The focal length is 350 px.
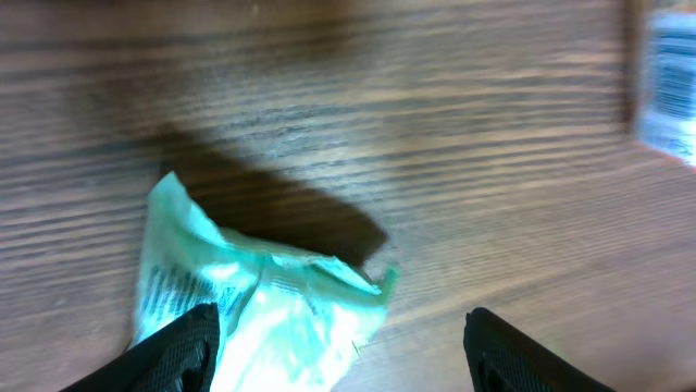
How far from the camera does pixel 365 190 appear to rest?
0.110m

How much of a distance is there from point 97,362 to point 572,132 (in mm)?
188

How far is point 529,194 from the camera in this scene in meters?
0.125

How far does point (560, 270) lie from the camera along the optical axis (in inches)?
6.13

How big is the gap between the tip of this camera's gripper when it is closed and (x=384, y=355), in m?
0.087

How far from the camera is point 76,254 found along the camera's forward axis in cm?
10.3

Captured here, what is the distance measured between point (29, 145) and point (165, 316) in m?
0.059

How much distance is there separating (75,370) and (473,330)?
5.72 inches

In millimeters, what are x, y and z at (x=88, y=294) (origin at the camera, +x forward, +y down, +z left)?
(113, 32, 83)

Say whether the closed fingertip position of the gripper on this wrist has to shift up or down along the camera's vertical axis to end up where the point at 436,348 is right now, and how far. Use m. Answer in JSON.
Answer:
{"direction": "down", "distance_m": 0.041}

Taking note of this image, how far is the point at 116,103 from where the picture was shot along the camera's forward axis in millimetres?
82

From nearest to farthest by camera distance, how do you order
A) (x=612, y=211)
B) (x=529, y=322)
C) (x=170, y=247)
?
(x=170, y=247) < (x=612, y=211) < (x=529, y=322)

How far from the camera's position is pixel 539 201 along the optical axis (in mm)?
128

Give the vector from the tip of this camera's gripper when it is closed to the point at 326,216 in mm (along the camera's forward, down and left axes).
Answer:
(18, -28, 6)

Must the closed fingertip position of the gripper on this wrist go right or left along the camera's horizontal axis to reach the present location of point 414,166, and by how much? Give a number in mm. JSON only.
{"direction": "right", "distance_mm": 22}

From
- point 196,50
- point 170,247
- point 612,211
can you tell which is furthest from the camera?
point 612,211

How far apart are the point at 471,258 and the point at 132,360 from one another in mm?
117

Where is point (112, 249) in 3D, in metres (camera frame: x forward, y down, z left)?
(0.105, 0.017, 0.070)

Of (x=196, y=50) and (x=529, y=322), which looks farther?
(x=529, y=322)

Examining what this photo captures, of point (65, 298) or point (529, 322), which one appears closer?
point (65, 298)

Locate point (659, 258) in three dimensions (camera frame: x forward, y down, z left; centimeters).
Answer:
(16.6, 3.0, -14.9)

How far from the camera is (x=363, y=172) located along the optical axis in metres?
0.106

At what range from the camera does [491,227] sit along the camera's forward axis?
13.1 cm

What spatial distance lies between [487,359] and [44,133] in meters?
0.117

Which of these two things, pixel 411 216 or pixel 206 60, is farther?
pixel 411 216

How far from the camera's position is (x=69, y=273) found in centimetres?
10.7

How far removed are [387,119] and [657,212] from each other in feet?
0.428
